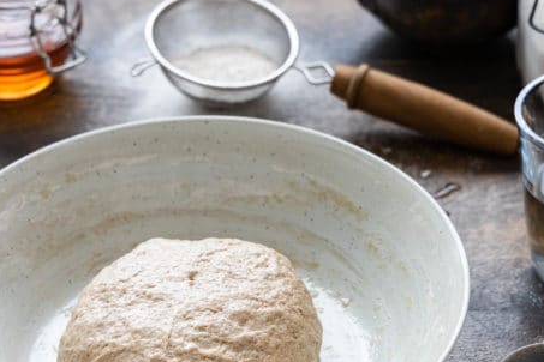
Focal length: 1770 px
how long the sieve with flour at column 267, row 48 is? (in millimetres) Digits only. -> 242
